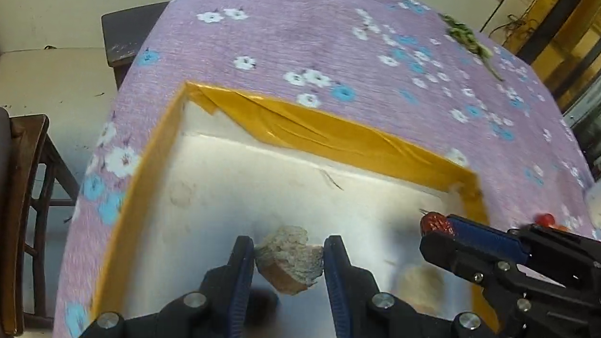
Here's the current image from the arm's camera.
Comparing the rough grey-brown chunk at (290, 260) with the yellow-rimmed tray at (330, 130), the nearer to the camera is the rough grey-brown chunk.
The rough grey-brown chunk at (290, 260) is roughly 2.7 cm across.
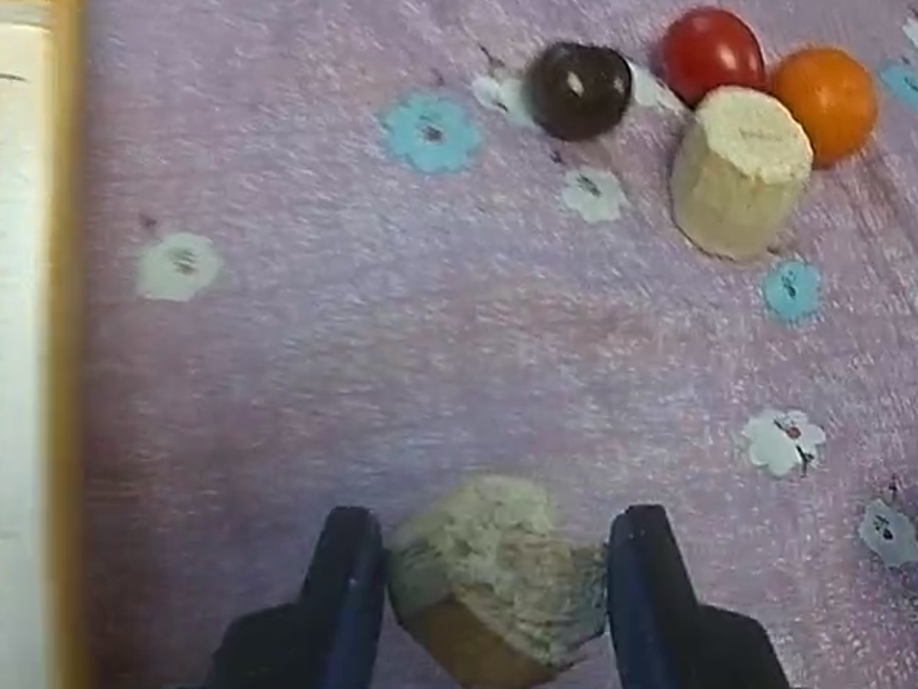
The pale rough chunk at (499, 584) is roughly 2.6 cm across.
